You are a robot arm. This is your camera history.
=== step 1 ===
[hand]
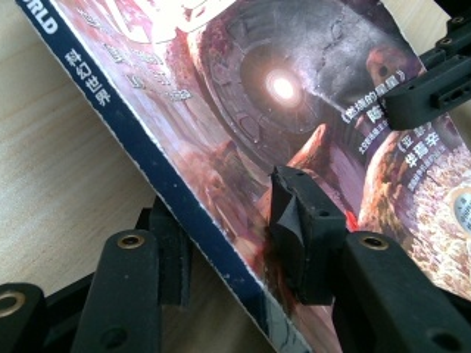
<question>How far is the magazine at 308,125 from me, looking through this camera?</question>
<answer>Maybe 5.9 inches.</answer>
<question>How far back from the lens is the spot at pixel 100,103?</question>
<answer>Around 2.6 inches.</answer>
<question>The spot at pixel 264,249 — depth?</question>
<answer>Depth: 3.5 inches.</answer>
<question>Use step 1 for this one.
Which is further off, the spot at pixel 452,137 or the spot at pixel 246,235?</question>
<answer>The spot at pixel 452,137.</answer>
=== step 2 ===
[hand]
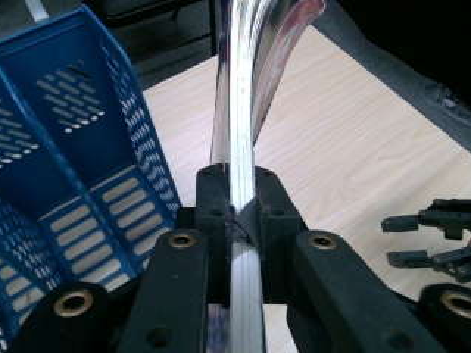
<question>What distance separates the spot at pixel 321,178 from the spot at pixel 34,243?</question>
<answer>Around 16.5 inches.</answer>
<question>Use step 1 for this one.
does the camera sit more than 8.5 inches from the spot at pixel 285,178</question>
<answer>no</answer>
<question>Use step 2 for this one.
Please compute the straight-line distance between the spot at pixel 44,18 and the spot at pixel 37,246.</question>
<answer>I get 64.3 inches.</answer>
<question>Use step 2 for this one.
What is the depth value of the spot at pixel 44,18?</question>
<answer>That's 60.3 inches.</answer>
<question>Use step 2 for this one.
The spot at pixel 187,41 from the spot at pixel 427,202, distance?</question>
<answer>Best guess: 52.8 inches.</answer>
